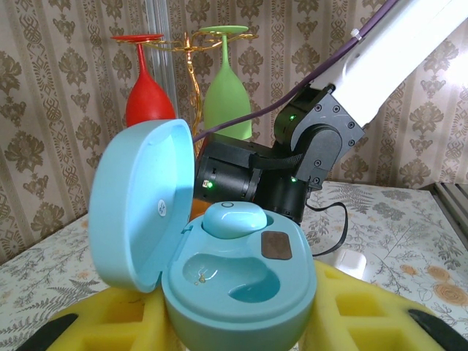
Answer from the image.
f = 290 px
The real-world length of the matching blue earbud at <232, 218> comes to approximately 2 centimeters.
The charging case at <241, 281> lies at a distance from the matching blue earbud at <232, 218> of about 2 centimeters.
